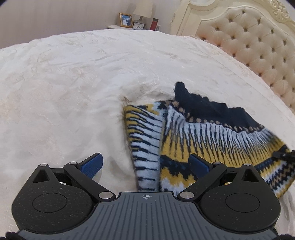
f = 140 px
As seen in the photo, which lies farther from the camera: the small knitted sweater at <202, 133> or the spot at pixel <245, 55>?
Answer:
spot at pixel <245, 55>
Could you estimate how far the cream bedspread at <73, 92> is from the camera (centimeters)? Digits only.
Answer:
20.2
The spot at pixel <106, 121> and the lamp at <141, 11>: which one is nearer to the camera?
Answer:
spot at pixel <106, 121>
I want to know how far the spot at pixel <30, 105> is from the cream bedspread at <73, 92>. Measure in centimeters. Digits only.
Answer:
7.8
please estimate depth for the red bottle at <153, 24>
Measure in centimeters. Digits only.
Answer:
113.2
Checking: how far is the spot at pixel <67, 120> from my camera right now (centimeters)? Digits only.
Answer:
17.0
Estimate the true distance between the red bottle at <153, 24> and the lamp at <141, 11>. Measure in centimeters. Digits only.
Answer:
19.4
Does the spot at pixel <221, 65> fall at a range of less than 100 centimeters from the camera? Yes or no?
Answer:
yes
